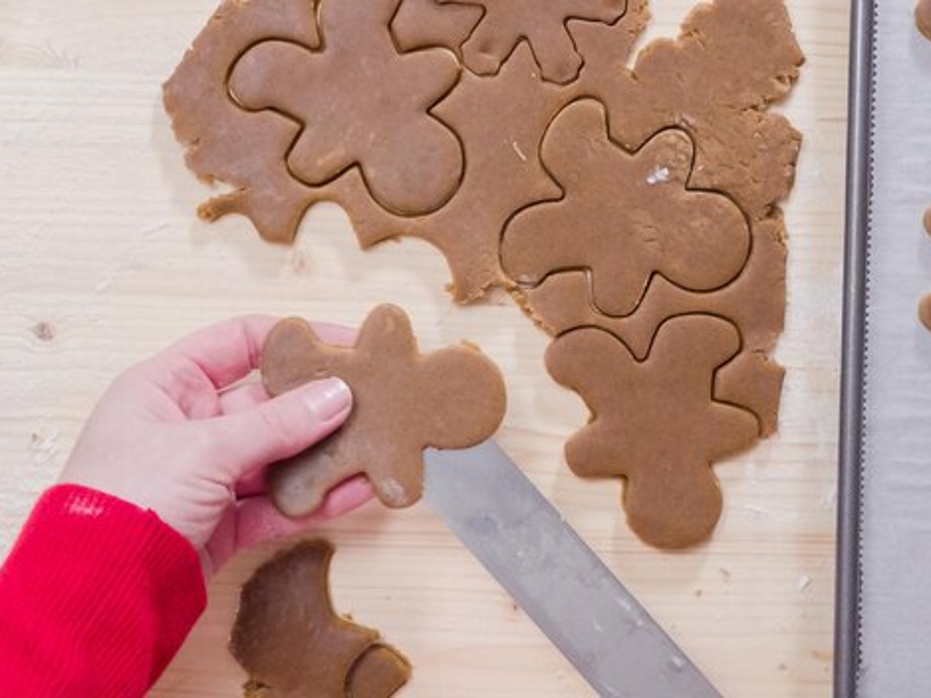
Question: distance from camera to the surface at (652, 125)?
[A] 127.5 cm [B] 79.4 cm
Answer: [B] 79.4 cm

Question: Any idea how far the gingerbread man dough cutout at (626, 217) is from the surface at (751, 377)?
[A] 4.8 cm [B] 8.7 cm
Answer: [B] 8.7 cm

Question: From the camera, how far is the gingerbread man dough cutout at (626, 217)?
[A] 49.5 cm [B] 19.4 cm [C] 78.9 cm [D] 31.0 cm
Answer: [C] 78.9 cm

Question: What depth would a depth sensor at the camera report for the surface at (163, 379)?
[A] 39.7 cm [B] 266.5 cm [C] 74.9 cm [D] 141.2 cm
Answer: [C] 74.9 cm

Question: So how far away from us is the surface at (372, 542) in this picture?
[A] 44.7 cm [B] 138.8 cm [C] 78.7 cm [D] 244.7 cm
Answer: [C] 78.7 cm

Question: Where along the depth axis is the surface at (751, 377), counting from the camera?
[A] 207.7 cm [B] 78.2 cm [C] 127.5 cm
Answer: [B] 78.2 cm

